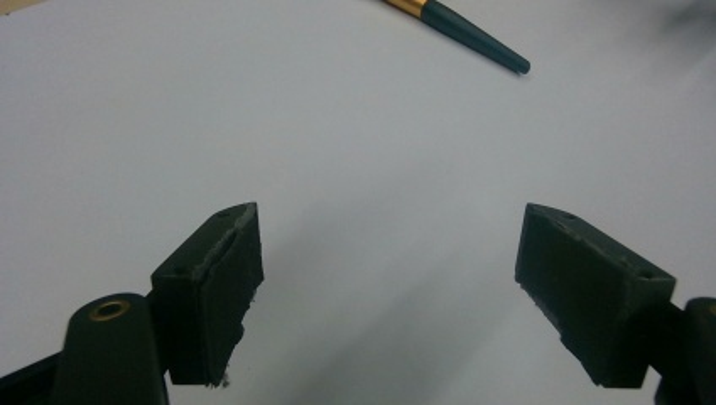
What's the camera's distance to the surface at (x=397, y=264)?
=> Close to 191 mm.
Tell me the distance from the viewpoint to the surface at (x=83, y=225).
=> 196 mm or so.
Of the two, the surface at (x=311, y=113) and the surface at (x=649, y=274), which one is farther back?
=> Probably the surface at (x=311, y=113).
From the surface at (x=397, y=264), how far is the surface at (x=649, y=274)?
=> Estimated: 129 mm.
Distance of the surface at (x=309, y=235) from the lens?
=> Close to 198 mm.
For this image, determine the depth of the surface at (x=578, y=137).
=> Its depth is about 243 mm.
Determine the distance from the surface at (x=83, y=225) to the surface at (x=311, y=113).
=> It's about 146 mm.
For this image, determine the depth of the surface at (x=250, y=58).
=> The camera is 276 mm from the surface at (x=250, y=58).
